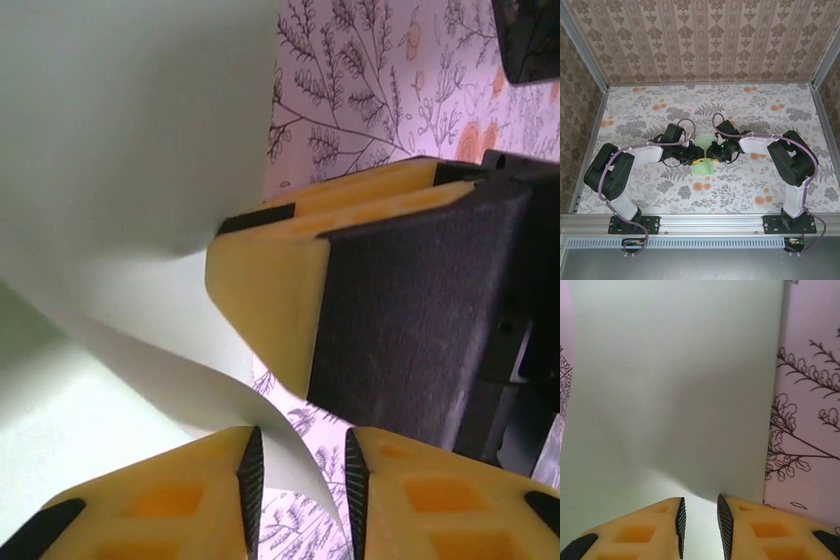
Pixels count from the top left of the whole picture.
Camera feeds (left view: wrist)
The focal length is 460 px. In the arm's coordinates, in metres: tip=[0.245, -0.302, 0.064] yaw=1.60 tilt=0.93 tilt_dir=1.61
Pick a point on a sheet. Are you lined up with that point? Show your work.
Sheet: at (94, 176)
Where the gripper would land, going straight down: (158, 366)
Gap right in the picture ≈ -0.007 m
Gap up in the picture ≈ 0.050 m
Picture right, in the arm's axes = (cos(yaw), sin(yaw)) = (cos(1.60), sin(1.60)) = (-0.029, 1.000)
Picture up, in the arm's axes = (-sin(yaw), cos(yaw)) = (-1.000, -0.029)
Move = gap right × picture right + gap up × picture up = -0.007 × (-0.029, 1.000) + 0.050 × (-1.000, -0.029) = (-0.050, -0.008) m
Target = tip + move = (0.245, -0.302) + (-0.050, -0.008) = (0.195, -0.310) m
Distance to move = √((-0.050)² + (-0.008)²) = 0.051 m
Lined up (within 0.02 m)? 0.051 ≥ 0.02, so no
